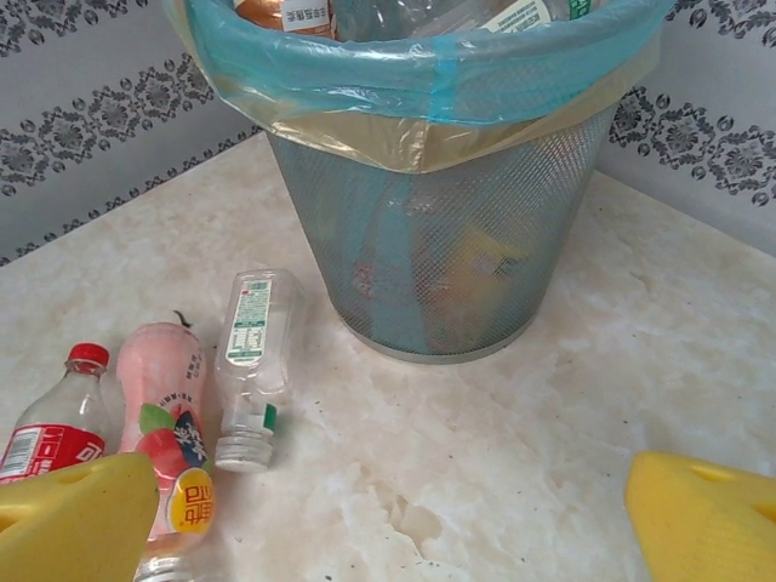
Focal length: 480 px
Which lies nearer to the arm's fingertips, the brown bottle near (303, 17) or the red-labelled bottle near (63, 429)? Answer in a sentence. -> Looking at the brown bottle near (303, 17) and the red-labelled bottle near (63, 429), the one closer to the robot's fingers is the brown bottle.
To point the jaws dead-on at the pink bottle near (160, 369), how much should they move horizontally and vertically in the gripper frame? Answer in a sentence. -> The gripper should go 6.8 in to the left and 5.3 in down.
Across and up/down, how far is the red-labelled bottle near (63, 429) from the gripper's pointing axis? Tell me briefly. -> Go 9.3 in to the left and 6.5 in down.
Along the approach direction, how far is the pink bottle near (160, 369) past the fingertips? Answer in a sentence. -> The remaining forward travel before the fingers are even with the pink bottle near (160, 369) is 9.2 in.
